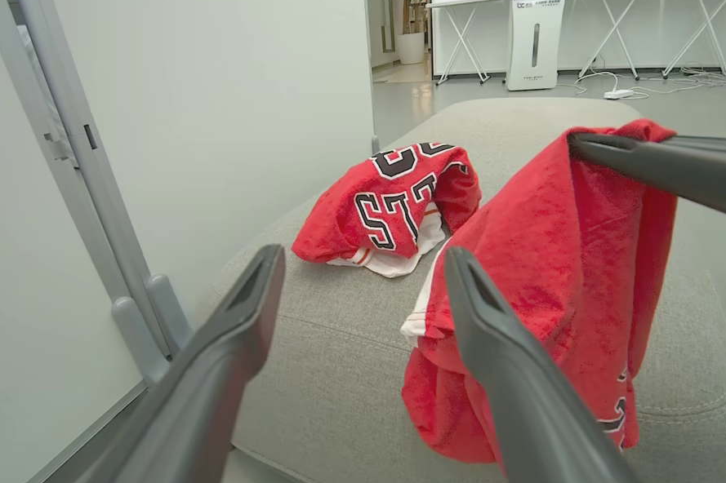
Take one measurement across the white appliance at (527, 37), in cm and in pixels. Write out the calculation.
Real span ≈ 35.2 cm
Edge pixels: (511, 36), (559, 39)
Apparent span = √((559 − 511)² + (39 − 36)²) = 48 px
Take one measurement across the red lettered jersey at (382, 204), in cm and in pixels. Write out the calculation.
Real span ≈ 11.6 cm
Edge pixels: (350, 168), (425, 252)
Apparent span = √((425 − 350)² + (252 − 168)²) = 113 px
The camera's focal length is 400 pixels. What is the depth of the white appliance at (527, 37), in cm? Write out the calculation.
Depth = focal length × real span ÷ apparent span = 400 × 35.2 ÷ 48 = 293.3 cm
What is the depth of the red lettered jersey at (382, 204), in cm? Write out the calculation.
Depth = focal length × real span ÷ apparent span = 400 × 11.6 ÷ 113 = 41.1 cm
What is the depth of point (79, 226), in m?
0.567
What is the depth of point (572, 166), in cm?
18.8
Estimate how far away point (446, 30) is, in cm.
376.8
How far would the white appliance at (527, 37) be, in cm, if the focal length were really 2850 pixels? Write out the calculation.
Depth = focal length × real span ÷ apparent span = 2850 × 35.2 ÷ 48 = 2090.0 cm
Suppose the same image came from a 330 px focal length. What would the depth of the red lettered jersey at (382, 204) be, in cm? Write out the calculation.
Depth = focal length × real span ÷ apparent span = 330 × 11.6 ÷ 113 = 33.9 cm
